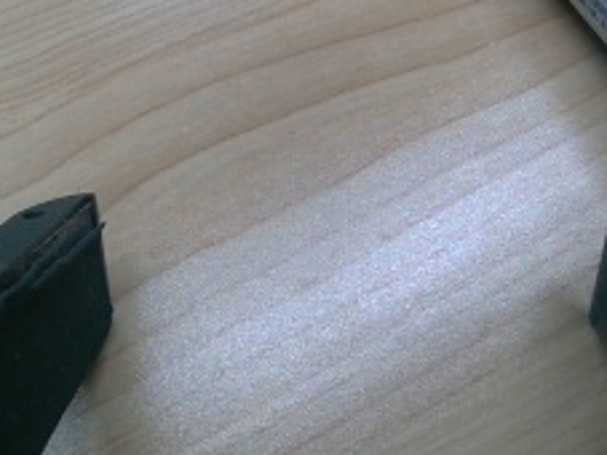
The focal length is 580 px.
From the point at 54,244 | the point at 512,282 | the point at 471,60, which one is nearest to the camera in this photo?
the point at 54,244

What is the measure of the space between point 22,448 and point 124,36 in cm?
9.1

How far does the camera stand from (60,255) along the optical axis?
0.080 metres

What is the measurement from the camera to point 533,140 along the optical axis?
0.388 feet

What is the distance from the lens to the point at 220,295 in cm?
10.5

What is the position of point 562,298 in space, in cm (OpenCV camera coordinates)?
(4.7, 1.3, 10.5)

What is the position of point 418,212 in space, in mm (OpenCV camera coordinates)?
(22, -3, 111)

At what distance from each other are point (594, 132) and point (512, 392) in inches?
2.29

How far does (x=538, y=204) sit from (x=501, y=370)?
0.112ft

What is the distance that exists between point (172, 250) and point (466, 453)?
62mm

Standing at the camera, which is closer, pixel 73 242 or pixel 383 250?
pixel 73 242

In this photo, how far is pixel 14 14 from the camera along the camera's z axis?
13.1 centimetres

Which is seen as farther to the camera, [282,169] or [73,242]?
[282,169]

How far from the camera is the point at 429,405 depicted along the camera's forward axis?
3.81 inches

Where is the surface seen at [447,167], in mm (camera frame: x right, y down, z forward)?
(29, -12, 115)

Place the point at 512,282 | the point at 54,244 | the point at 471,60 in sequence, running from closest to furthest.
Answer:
the point at 54,244 → the point at 512,282 → the point at 471,60

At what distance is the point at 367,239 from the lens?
10.9 centimetres

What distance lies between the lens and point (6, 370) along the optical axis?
0.067 metres

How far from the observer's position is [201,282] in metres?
0.106

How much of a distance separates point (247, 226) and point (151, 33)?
0.171 ft

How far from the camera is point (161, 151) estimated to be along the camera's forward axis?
0.117 m
